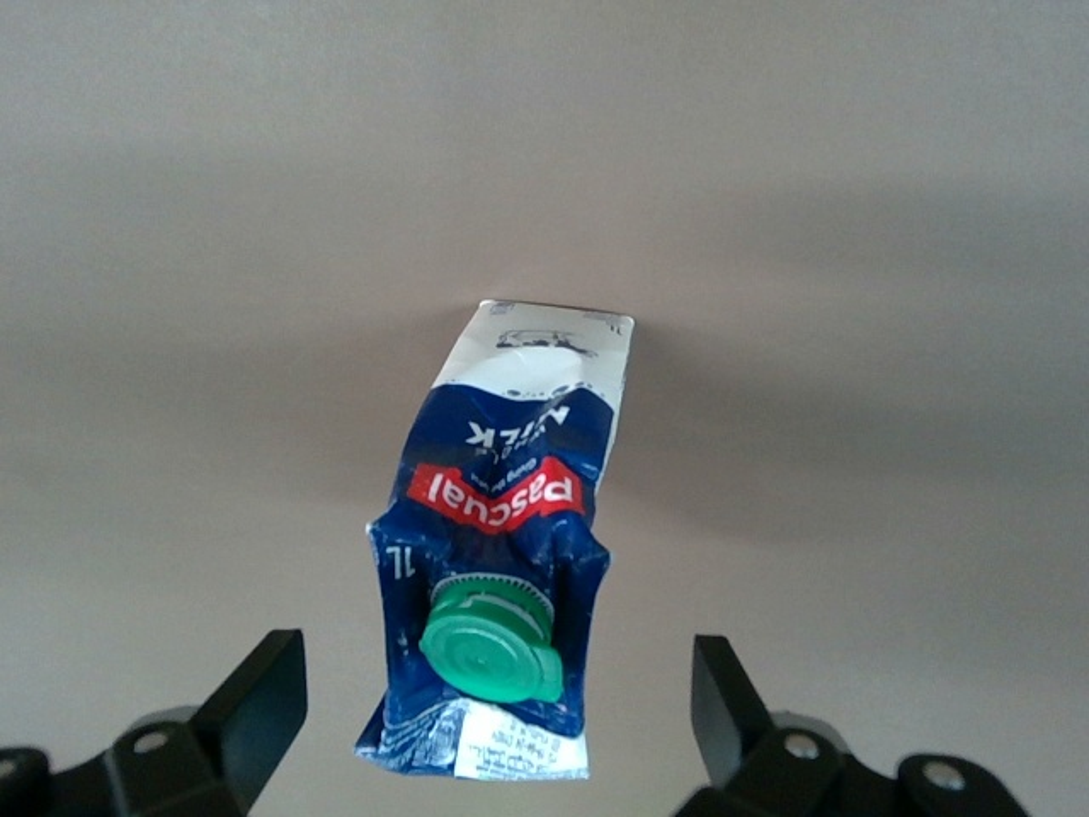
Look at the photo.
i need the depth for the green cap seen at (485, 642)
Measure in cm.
14.9 cm
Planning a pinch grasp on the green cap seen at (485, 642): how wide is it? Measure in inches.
1.2 in
